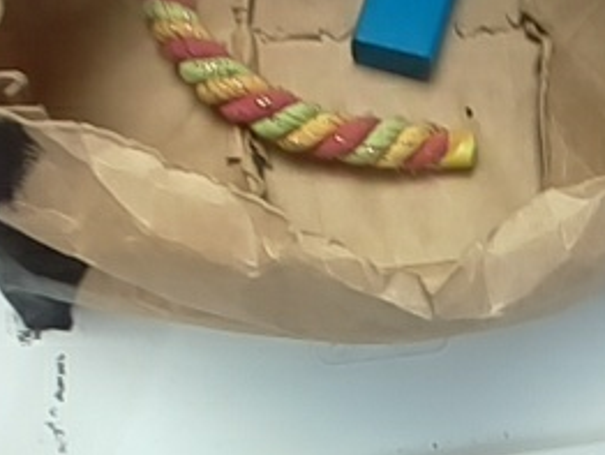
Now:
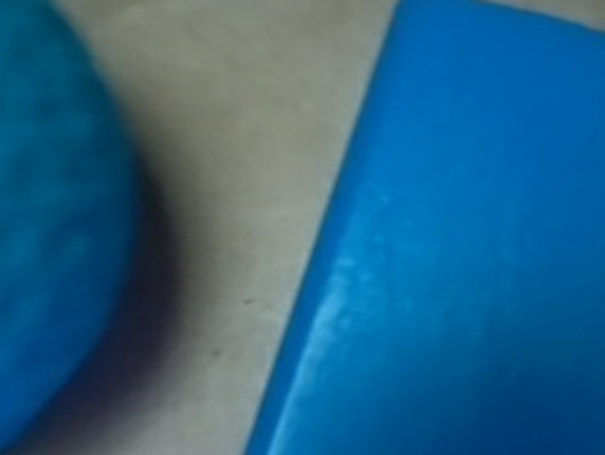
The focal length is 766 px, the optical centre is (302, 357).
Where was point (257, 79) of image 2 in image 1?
out of view
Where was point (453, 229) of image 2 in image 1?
out of view
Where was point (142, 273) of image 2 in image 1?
out of view
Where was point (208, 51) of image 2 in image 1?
out of view
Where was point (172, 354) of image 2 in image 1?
out of view
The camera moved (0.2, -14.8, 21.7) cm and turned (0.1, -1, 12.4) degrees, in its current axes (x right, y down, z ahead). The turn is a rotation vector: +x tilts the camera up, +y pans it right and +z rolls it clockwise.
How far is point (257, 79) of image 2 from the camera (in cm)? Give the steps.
Same point in image 1: out of view, so can't triangulate
Depth ≈ 7.1 cm
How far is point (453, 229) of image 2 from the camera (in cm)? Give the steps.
Same point in image 1: out of view, so can't triangulate
Depth ≈ 5.6 cm
